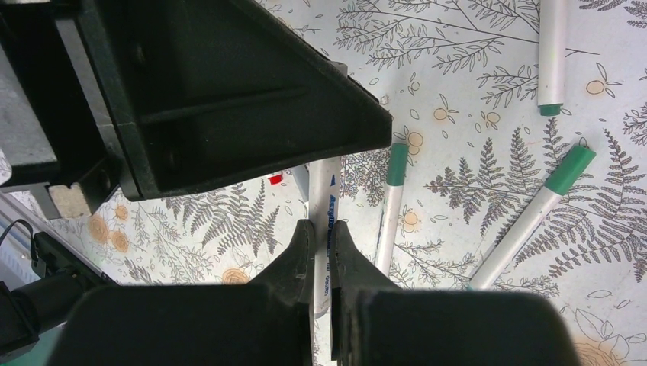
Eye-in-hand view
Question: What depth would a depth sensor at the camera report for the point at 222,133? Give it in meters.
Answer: 0.102m

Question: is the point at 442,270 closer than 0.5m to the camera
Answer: yep

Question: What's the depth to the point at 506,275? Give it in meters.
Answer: 0.234m

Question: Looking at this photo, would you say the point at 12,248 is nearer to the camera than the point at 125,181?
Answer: nope

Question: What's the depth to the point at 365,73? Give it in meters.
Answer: 0.245m

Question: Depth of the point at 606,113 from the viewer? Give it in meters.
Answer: 0.194m

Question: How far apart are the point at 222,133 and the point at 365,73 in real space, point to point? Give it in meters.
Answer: 0.170m

